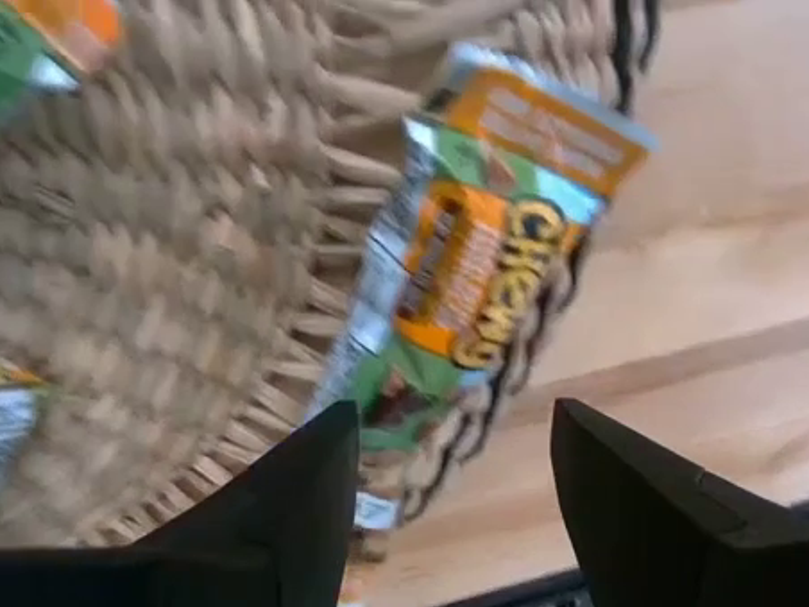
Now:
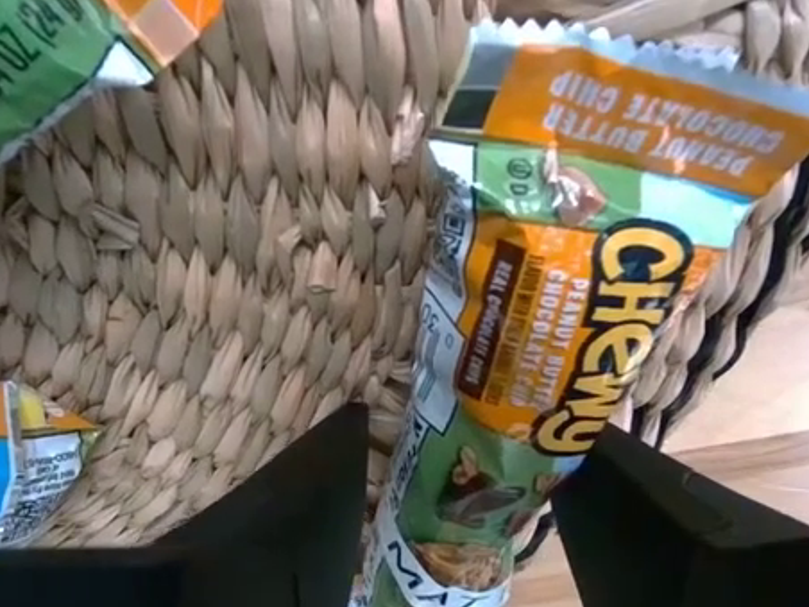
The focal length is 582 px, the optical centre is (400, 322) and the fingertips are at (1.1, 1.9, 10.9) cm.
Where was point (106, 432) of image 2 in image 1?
[55, 387]
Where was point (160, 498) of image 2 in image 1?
[107, 449]
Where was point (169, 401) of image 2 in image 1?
[107, 357]
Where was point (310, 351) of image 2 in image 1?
[223, 307]
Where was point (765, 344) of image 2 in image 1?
[596, 281]
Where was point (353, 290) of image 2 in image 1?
[252, 251]
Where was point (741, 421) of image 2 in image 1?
[590, 351]
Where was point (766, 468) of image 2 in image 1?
[625, 395]
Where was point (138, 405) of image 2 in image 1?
[81, 361]
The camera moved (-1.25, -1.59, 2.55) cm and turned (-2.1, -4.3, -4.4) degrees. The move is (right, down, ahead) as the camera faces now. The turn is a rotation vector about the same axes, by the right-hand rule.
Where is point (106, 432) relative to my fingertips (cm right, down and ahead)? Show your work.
Match in image 1: (55, 387)
Lens distortion: small
With the camera's turn undone = (55, 387) rotated by (2.1, 4.3, 4.4) degrees = (109, 339)
Parallax in y = 339 − 432 = -93 px
Pixels from centre = 339 − 322 = 17 px
Depth = (focal length × move down − pixels from centre × move ahead) / parallax = (582 × (-1.59) − 17 × 2.55) / (-93) = (-925.38 − 43.35) / (-93) = -968.73 / (-93) = 10.4 cm
Right of the camera = (x − centre x) × depth / focal length = (106 − 400) × 10.4 / 582 = -5.3 cm
Down from the camera = (y − centre y) × depth / focal length = (432 − 322) × 10.4 / 582 = 2.0 cm
From the fingertips = (right, down, depth) − fingertips = (-5.3, 2.0, 10.4) − (1.1, 1.9, 10.9) = (-6.4, 0.1, -0.5) cm
Would closing now pinch that exact spot? no
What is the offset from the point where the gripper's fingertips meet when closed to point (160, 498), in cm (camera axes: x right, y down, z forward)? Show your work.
Match in image 1: (107, 449)
Lens distortion: small
With the camera's turn undone = (107, 449) rotated by (2.1, 4.3, 4.4) degrees = (154, 403)
Parallax in y = 403 − 498 = -95 px
Pixels from centre = 403 − 322 = 81 px
Depth = (focal length × move down − pixels from centre × move ahead) / parallax = (582 × (-1.59) − 81 × 2.55) / (-95) = (-925.38 − 206.55) / (-95) = -1131.93 / (-95) = 11.9 cm
Right of the camera = (x − centre x) × depth / focal length = (160 − 400) × 11.9 / 582 = -4.9 cm
Down from the camera = (y − centre y) × depth / focal length = (498 − 322) × 11.9 / 582 = 3.6 cm
From the fingertips = (right, down, depth) − fingertips = (-4.9, 3.6, 11.9) − (1.1, 1.9, 10.9) = (-6.0, 1.7, 1.0) cm
Would closing now pinch that exact spot? no
